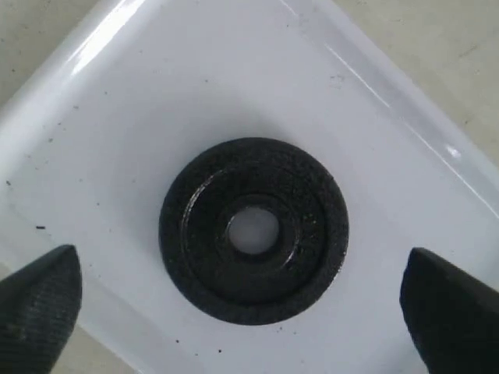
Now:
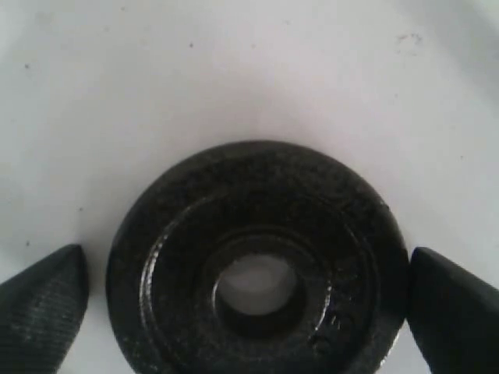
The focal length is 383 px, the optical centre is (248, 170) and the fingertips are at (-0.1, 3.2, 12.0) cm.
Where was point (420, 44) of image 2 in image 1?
[343, 81]
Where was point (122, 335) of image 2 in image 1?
[169, 258]
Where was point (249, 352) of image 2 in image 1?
[249, 270]
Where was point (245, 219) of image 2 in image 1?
[246, 184]
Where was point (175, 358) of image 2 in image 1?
[200, 276]
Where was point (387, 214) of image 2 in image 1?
[332, 181]
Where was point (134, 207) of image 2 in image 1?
[179, 176]
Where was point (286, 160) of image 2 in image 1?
[270, 147]
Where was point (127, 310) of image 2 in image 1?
[172, 240]
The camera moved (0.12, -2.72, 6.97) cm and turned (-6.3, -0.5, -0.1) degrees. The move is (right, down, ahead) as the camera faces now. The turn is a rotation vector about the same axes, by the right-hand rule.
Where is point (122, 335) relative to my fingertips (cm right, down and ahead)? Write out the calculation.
In image 1: (169, 258)
Lens distortion: small
Corrected for the turn = (169, 258) rotated by (6.3, 0.5, 0.1) degrees = (174, 214)
Disparity in y = 214 − 335 = -121 px
Pixels from centre = 214 − 170 = 44 px
Depth = (focal length × move down − pixels from centre × move ahead) / disparity = (383 × (-2.72) − 44 × 6.97) / (-121) = (-1041.76 − 306.68) / (-121) = -1348.44 / (-121) = 11.1 cm
Right of the camera = (x − centre x) × depth / focal length = (122 − 248) × 11.1 / 383 = -3.7 cm
Down from the camera = (y − centre y) × depth / focal length = (335 − 170) × 11.1 / 383 = 4.8 cm
From the fingertips = (right, down, depth) − fingertips = (-3.7, 4.8, 11.1) − (-0.1, 3.2, 12.0) = (-3.6, 1.6, -0.9) cm
Between the fingers? maybe
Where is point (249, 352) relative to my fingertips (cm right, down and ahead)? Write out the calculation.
In image 1: (249, 270)
Lens distortion: small
Corrected for the turn = (249, 270) rotated by (6.3, 0.5, 0.1) degrees = (252, 226)
Disparity in y = 226 − 352 = -126 px
Pixels from centre = 226 − 170 = 56 px
Depth = (focal length × move down − pixels from centre × move ahead) / disparity = (383 × (-2.72) − 56 × 6.97) / (-126) = (-1041.76 − 390.32) / (-126) = -1432.08 / (-126) = 11.4 cm
Right of the camera = (x − centre x) × depth / focal length = (249 − 248) × 11.4 / 383 = 0.0 cm
Down from the camera = (y − centre y) × depth / focal length = (352 − 170) × 11.4 / 383 = 5.4 cm
From the fingertips = (right, down, depth) − fingertips = (0.0, 5.4, 11.4) − (-0.1, 3.2, 12.0) = (0.1, 2.2, -0.6) cm
Between the fingers? maybe
